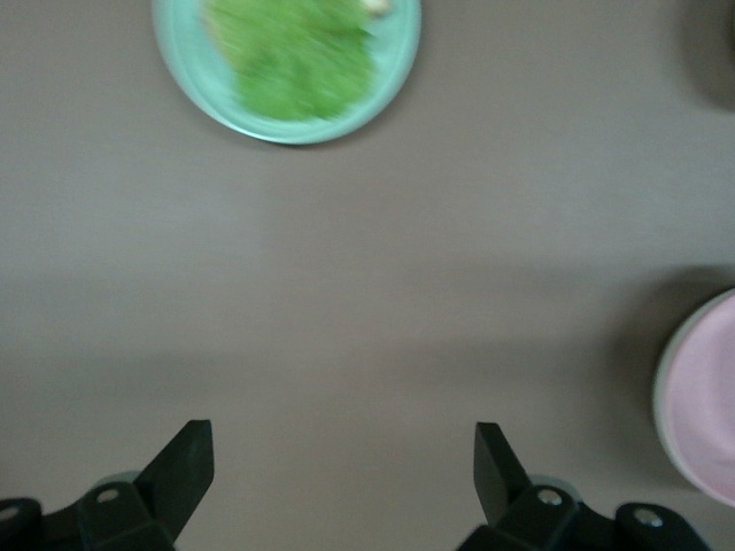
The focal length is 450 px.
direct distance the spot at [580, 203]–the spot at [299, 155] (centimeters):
23.9
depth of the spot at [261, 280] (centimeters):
38.0
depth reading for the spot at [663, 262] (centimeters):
37.8
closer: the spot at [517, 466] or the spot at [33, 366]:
spot at [517, 466]
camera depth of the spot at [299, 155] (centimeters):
36.9
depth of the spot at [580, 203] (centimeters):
37.3
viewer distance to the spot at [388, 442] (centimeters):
39.4
